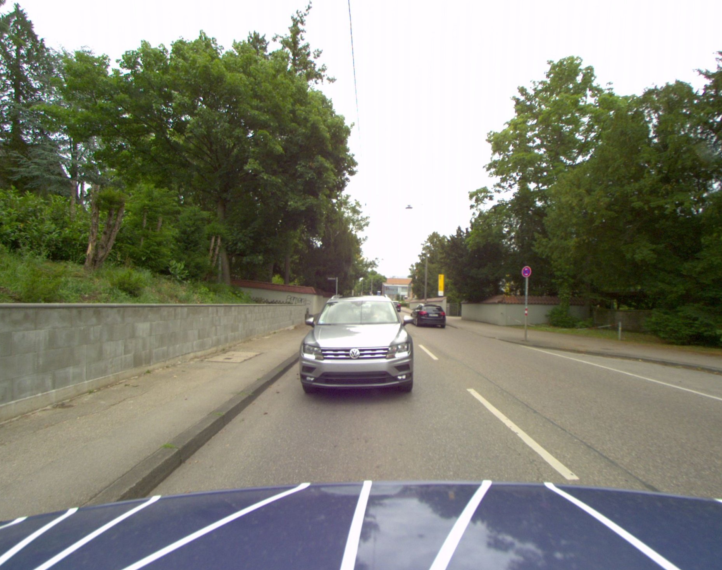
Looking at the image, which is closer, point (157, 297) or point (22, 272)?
point (22, 272)

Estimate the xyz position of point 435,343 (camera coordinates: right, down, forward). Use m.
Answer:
(2.82, 2.22, 13.15)

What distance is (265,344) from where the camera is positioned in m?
11.9

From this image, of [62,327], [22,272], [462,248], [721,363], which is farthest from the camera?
[462,248]

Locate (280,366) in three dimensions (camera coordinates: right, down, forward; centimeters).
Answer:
(-186, 190, 814)

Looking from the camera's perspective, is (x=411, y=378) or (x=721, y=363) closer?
(x=411, y=378)

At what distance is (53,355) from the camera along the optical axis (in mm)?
4399

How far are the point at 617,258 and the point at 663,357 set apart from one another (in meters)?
5.13

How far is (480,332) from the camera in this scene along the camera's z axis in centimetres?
1924

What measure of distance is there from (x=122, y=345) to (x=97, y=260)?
4216mm

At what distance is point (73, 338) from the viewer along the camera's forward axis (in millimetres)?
4714

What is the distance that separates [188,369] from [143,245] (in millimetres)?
5136

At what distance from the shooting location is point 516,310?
74.3 ft

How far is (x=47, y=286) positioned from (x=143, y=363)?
255cm

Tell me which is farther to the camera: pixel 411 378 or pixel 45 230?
pixel 45 230

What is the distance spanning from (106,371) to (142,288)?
11.3 feet

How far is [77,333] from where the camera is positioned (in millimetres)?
4775

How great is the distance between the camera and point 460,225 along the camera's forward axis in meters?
27.6

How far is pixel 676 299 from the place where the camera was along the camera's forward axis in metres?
12.7

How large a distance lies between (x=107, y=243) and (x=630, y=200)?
17.4 metres

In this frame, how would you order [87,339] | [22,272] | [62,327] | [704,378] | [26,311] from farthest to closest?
[704,378]
[22,272]
[26,311]
[87,339]
[62,327]

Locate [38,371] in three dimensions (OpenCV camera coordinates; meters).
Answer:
(-3.80, 1.03, 4.22)

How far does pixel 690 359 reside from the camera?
10.2 meters
